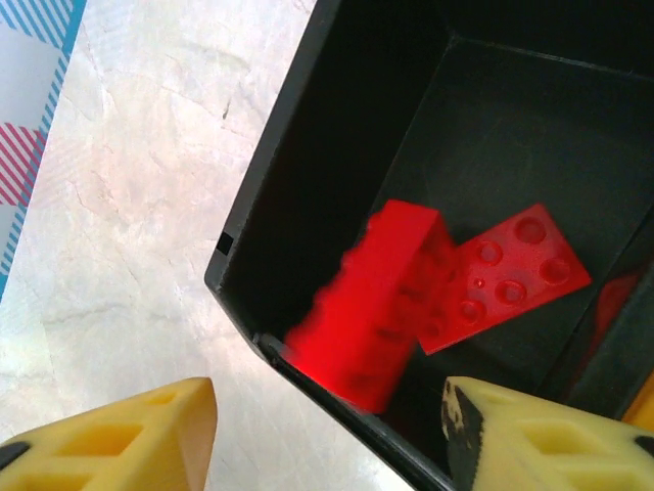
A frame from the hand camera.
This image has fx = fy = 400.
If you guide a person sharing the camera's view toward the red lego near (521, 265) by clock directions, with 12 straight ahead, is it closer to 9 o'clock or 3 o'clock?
3 o'clock

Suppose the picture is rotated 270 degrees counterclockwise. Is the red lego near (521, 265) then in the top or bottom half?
bottom

